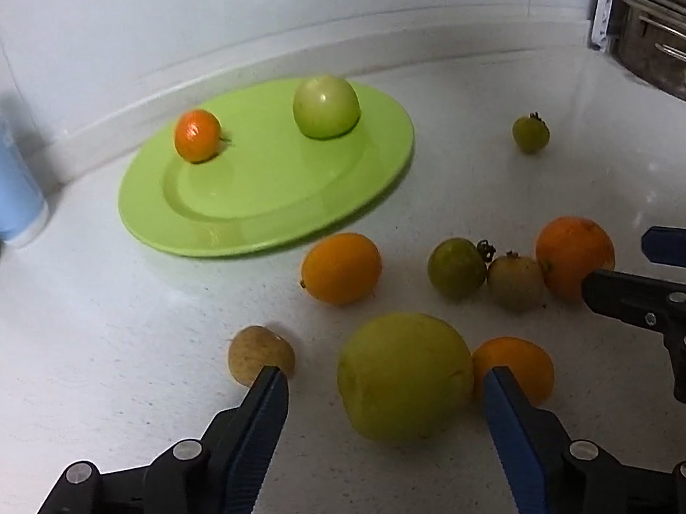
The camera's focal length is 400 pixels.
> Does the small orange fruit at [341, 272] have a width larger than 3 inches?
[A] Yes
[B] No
B
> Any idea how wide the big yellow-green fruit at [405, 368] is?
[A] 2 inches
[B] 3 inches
A
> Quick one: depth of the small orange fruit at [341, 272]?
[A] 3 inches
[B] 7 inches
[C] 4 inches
B
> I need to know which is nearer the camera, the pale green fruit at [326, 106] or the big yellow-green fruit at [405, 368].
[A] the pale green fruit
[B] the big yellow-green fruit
B
